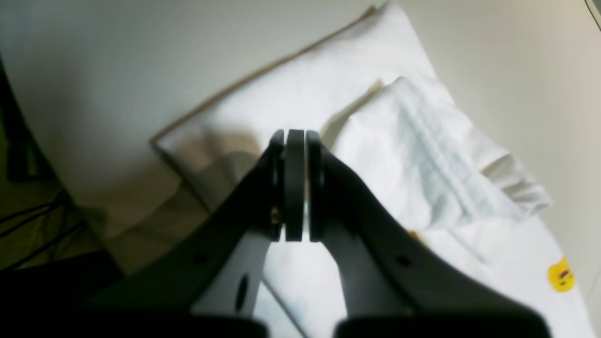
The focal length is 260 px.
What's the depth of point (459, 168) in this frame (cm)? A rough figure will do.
18 cm.
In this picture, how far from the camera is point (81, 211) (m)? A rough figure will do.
0.13 m.
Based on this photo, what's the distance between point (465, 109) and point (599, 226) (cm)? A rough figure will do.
20 cm.
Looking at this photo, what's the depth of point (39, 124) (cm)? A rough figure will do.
13 cm.
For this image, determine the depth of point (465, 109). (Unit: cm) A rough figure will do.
23 cm.
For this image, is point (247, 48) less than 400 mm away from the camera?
Yes.
